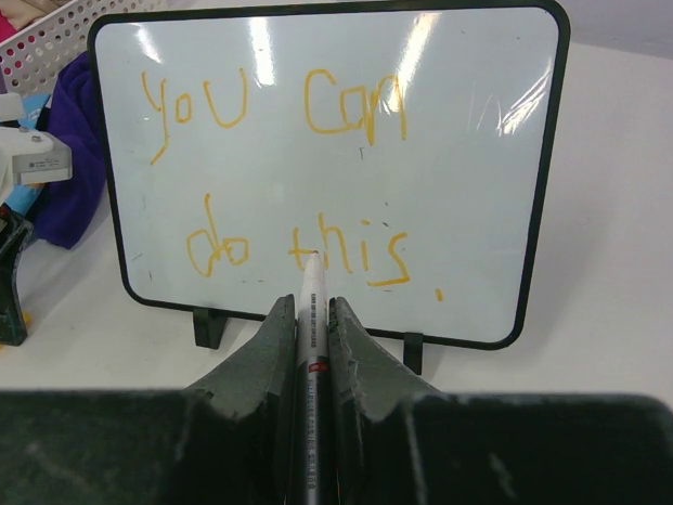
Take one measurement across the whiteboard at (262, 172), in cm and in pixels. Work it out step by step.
Actual span ≈ 29.5 cm
Opposite edges: (109, 172), (546, 172)
Span in the image = 546 − 109 = 437 px
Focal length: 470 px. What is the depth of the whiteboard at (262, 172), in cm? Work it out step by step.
Depth = focal length × actual span ÷ span in the image = 470 × 29.5 ÷ 437 = 31.7 cm
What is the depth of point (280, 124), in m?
0.30
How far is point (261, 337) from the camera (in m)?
0.11
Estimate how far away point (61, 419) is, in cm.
3.3
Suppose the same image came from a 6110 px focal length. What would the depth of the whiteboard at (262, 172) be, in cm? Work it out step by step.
Depth = focal length × actual span ÷ span in the image = 6110 × 29.5 ÷ 437 = 412.5 cm
